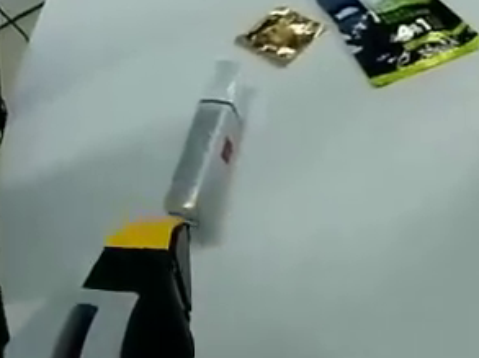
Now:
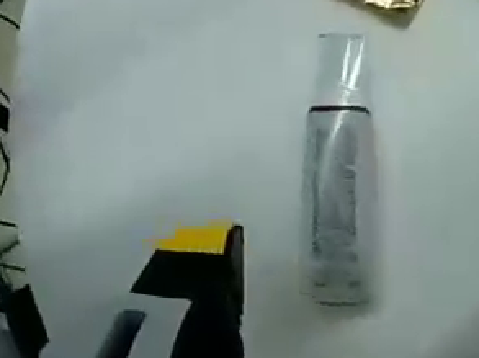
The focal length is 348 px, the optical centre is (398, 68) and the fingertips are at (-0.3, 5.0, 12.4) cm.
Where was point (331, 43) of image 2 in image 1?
[224, 67]
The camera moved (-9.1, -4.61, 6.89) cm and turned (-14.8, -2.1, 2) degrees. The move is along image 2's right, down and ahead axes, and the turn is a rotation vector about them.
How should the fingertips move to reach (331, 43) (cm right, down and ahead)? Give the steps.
Same point in image 1: (224, 67)
Lens distortion: too large to triangulate
Depth by eye ~ 16.7 cm
Right of the camera = (x - centre x) * depth / focal length = (331 - 398) * 16.7 / 348 = -3.2 cm
Down from the camera = (y - centre y) * depth / focal length = (43 - 68) * 16.7 / 348 = -1.2 cm
From the fingertips = (right, down, depth) - fingertips = (-3.2, -1.2, 16.7) - (-0.3, 5.0, 12.4) = (-2.9, -6.2, 4.3) cm
Between the fingers? no
